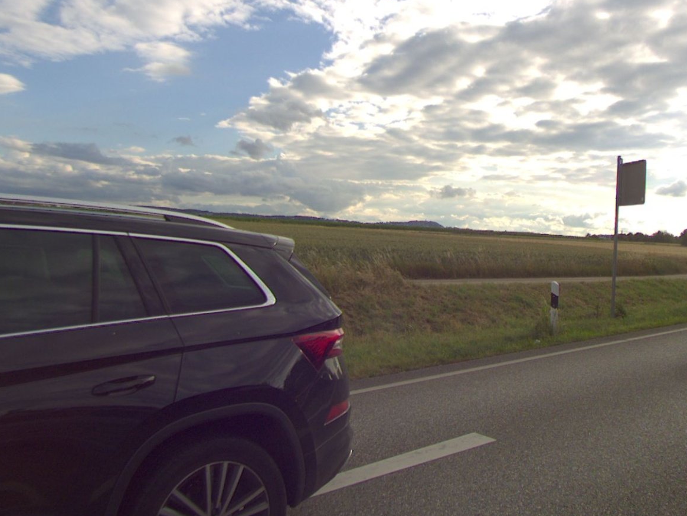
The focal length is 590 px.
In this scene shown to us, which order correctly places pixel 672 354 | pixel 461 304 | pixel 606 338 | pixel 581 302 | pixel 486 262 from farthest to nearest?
pixel 486 262
pixel 581 302
pixel 461 304
pixel 606 338
pixel 672 354

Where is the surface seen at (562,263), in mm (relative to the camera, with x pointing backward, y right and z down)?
(-24309, 9278, 219)

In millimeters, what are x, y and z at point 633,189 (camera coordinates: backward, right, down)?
(-13641, 6955, -1571)

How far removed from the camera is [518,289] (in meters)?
15.8

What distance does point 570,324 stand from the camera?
1183 centimetres

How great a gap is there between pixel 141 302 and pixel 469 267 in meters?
19.0

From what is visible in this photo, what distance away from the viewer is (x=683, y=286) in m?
21.1

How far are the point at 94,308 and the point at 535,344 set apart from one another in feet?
26.4

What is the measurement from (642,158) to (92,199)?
44.7 feet

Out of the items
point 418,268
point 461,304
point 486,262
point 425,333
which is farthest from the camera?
point 486,262

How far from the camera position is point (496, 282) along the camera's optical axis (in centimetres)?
1859

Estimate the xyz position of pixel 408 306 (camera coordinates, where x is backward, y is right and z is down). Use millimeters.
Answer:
(-12820, 1437, 1018)

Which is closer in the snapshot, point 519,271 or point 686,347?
point 686,347

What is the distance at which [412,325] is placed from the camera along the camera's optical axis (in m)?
11.3

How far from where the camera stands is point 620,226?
13821 millimetres

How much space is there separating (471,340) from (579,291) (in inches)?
358

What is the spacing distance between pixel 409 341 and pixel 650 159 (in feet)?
26.1

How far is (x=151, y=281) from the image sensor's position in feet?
7.95

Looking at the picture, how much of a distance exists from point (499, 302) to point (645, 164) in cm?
465

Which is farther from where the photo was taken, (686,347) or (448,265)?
(448,265)

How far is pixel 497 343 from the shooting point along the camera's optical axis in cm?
911

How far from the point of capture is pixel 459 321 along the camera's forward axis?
38.9 feet

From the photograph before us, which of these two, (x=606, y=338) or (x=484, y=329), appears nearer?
(x=606, y=338)
